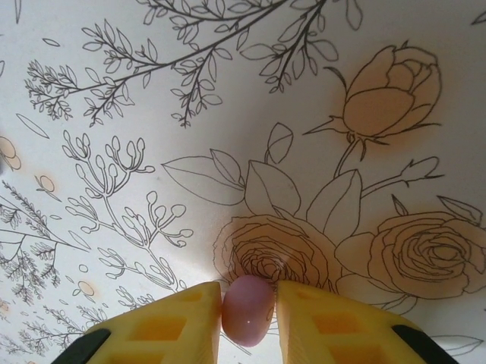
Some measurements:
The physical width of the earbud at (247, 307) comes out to 0.015 m.
